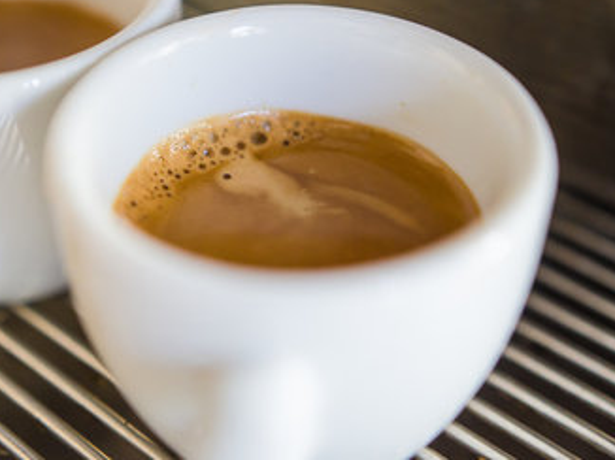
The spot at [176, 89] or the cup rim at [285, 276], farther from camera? Probably the spot at [176, 89].
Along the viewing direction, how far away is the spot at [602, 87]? Around 275 millimetres.
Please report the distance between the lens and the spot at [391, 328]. Close to 196 millimetres.
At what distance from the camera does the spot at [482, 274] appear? Close to 199 millimetres.
